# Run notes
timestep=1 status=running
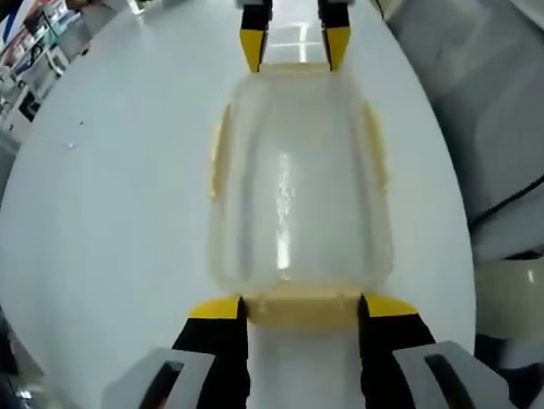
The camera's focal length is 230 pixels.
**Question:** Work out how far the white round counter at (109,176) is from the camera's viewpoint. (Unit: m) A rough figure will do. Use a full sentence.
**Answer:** In this image, the depth of the white round counter at (109,176) is roughly 0.26 metres.

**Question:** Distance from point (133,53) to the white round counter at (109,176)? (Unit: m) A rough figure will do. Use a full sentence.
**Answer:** The Euclidean distance from the white round counter at (109,176) to point (133,53) measures 0.37 metres.

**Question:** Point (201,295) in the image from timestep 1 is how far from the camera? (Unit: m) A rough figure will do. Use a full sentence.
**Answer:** The picture puts point (201,295) in the image from timestep 1 at a depth of 0.19 metres.

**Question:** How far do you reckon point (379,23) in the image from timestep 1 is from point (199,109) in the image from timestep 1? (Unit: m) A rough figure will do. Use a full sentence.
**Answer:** The straight-line distance between point (379,23) in the image from timestep 1 and point (199,109) in the image from timestep 1 is 0.36 metres.

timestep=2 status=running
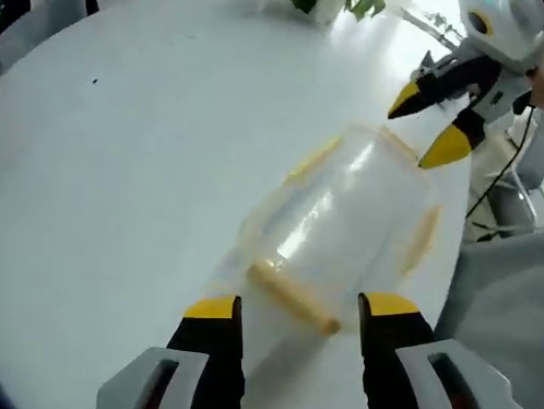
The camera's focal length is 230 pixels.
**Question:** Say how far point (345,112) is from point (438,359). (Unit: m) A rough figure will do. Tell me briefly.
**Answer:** Between point (345,112) and point (438,359), the distance is 0.34 metres.

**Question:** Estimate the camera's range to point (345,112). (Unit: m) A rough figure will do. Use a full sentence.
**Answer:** Relative to the camera, point (345,112) sits at a depth of 0.32 metres.

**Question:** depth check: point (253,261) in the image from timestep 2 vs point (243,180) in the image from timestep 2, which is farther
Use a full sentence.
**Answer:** Out of point (253,261) in the image from timestep 2 and point (243,180) in the image from timestep 2, the one further from the camera is point (243,180) in the image from timestep 2.

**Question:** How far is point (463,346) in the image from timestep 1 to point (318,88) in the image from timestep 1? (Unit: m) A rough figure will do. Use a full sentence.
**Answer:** A straight line from point (463,346) in the image from timestep 1 to point (318,88) in the image from timestep 1 would be 0.30 metres long.

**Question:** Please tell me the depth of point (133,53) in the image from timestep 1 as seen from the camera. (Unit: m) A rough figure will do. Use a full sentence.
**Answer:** Relative to the camera, point (133,53) in the image from timestep 1 sits at a depth of 0.39 metres.

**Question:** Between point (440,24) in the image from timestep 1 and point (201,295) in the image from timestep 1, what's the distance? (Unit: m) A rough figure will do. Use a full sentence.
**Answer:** The real-world distance between point (440,24) in the image from timestep 1 and point (201,295) in the image from timestep 1 is approximately 0.47 metres.

